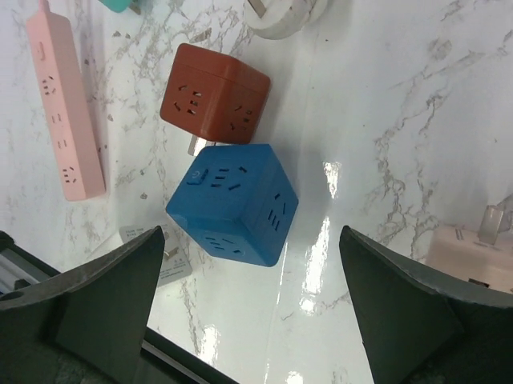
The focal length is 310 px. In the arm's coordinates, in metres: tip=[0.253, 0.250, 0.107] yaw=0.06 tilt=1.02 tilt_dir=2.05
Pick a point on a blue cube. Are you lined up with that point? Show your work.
Blue cube: pixel (234, 202)
Going straight down, the gripper lands at: (324, 223)
Gap right in the picture ~ -0.025 m
Gap up in the picture ~ 0.017 m
Picture right, in the arm's axes = (cos(yaw), sin(yaw)) = (cos(0.06), sin(0.06)) = (0.998, 0.060)
Picture up, in the arm's axes = (-sin(yaw), cos(yaw)) = (-0.060, 0.998)
Move = gap right * picture right + gap up * picture up = -0.025 * (0.998, 0.060) + 0.017 * (-0.060, 0.998) = (-0.026, 0.015) m
Target = tip + move = (0.253, 0.250) + (-0.026, 0.015) = (0.227, 0.265) m
Length of the move = sqrt((-0.026)**2 + 0.015**2) = 0.030 m
Lined up (within 0.02 m)? 0.030 >= 0.02, so no
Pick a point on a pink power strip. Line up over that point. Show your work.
Pink power strip: pixel (50, 35)
Going straight down, the gripper lands at: (324, 223)
Gap right in the picture ~ -0.269 m
Gap up in the picture ~ 0.190 m
Picture right, in the arm's axes = (cos(yaw), sin(yaw)) = (cos(0.06), sin(0.06)) = (0.998, 0.060)
Picture up, in the arm's axes = (-sin(yaw), cos(yaw)) = (-0.060, 0.998)
Move = gap right * picture right + gap up * picture up = -0.269 * (0.998, 0.060) + 0.190 * (-0.060, 0.998) = (-0.280, 0.173) m
Target = tip + move = (0.253, 0.250) + (-0.280, 0.173) = (-0.027, 0.423) m
Length of the move = sqrt((-0.280)**2 + 0.173**2) = 0.329 m
Lined up before the move (within 0.02 m)? 0.329 >= 0.02, so no
